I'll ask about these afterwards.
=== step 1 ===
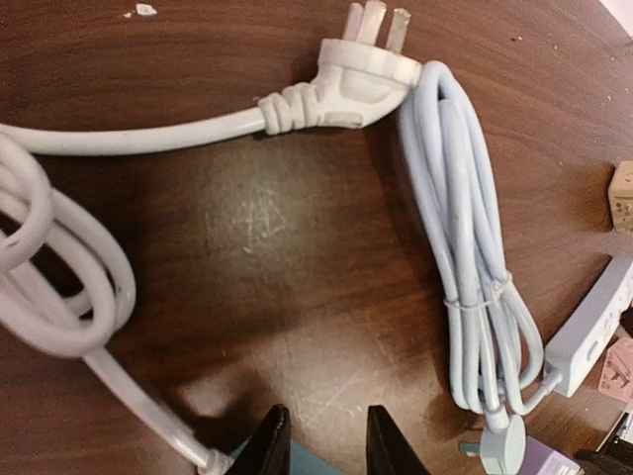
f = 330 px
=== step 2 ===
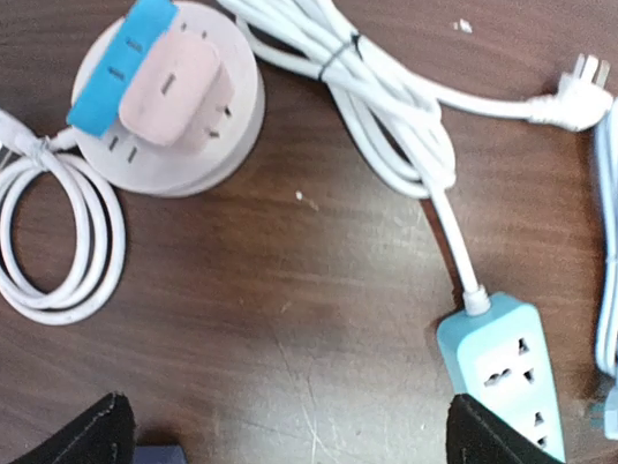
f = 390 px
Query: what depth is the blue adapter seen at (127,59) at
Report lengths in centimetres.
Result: 12.9 centimetres
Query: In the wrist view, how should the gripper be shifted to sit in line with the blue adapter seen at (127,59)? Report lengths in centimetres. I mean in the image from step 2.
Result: left by 6.1 centimetres, up by 8.8 centimetres
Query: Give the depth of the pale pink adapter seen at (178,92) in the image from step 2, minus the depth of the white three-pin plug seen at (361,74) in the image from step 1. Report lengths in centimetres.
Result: 3.9 centimetres
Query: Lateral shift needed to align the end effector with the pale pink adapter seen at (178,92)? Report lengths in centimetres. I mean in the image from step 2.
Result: left by 4.1 centimetres
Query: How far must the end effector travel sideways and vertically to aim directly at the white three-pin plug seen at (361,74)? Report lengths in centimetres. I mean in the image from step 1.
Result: right by 1.0 centimetres, up by 9.7 centimetres
